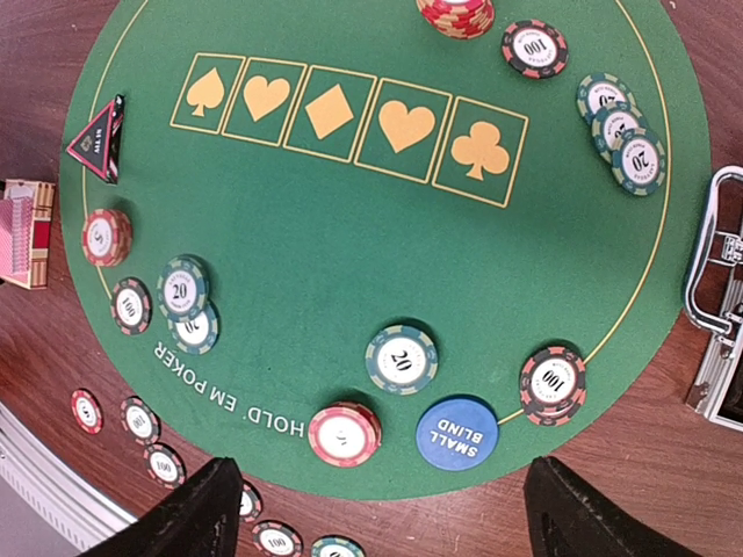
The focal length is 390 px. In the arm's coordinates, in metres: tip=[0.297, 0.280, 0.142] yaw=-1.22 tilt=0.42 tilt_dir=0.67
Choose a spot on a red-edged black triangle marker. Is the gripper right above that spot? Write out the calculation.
Red-edged black triangle marker: at (94, 147)
Going straight down, the gripper lands at: (414, 370)
Error right in the picture: about -0.228 m
Error up in the picture: about 0.153 m
Picture right, in the arm's axes = (cos(yaw), sin(yaw)) = (cos(-1.22), sin(-1.22)) = (0.344, -0.939)
Picture up, in the arm's axes = (-sin(yaw), cos(yaw)) = (0.939, 0.344)
Move = error right * picture right + error up * picture up = -0.228 * (0.344, -0.939) + 0.153 * (0.939, 0.344) = (0.065, 0.267) m
Goal = tip + move = (0.297, 0.280) + (0.065, 0.267) = (0.362, 0.547) m
Distance to move = sqrt(0.065^2 + 0.267^2) = 0.275 m
Lined up (within 0.02 m)? 0.275 >= 0.02, so no
